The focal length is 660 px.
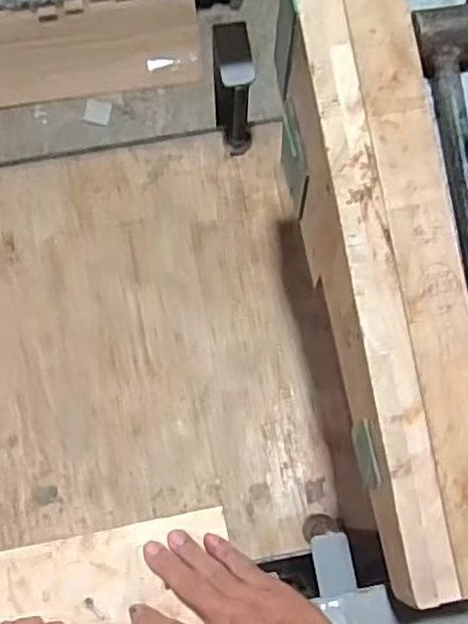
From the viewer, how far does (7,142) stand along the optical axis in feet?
4.903

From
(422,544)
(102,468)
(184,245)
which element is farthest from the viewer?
(184,245)

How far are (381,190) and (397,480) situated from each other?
242mm

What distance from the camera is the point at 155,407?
3.358ft

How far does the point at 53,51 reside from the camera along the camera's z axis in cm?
147.6

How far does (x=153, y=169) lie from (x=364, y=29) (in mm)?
617

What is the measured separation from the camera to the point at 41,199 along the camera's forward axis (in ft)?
3.702

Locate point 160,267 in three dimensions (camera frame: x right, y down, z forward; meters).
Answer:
(-0.121, -0.070, 1.097)

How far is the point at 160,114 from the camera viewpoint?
151.1cm

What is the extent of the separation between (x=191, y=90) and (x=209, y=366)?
743 mm

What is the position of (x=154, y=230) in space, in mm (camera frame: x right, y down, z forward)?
(-132, -132, 1114)

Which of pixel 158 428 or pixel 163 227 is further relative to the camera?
pixel 163 227

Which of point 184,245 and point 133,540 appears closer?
point 133,540

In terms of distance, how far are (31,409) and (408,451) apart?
669mm

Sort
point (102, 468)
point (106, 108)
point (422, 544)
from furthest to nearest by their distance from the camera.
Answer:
point (106, 108) → point (102, 468) → point (422, 544)

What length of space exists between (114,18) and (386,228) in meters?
1.127

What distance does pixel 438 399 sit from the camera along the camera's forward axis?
1.775 feet

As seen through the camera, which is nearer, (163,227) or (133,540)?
(133,540)

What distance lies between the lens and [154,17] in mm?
1471

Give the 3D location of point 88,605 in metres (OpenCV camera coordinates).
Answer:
(-0.127, 0.258, 0.562)

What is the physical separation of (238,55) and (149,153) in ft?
0.816

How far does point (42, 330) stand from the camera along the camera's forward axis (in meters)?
1.064

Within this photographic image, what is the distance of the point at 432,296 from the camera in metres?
0.549
